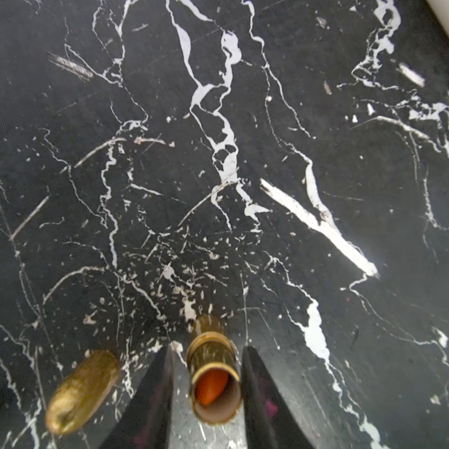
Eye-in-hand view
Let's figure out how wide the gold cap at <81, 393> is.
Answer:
1.8 cm
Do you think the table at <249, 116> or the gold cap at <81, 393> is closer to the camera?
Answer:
The gold cap
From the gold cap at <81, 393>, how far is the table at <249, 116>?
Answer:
14.9 cm
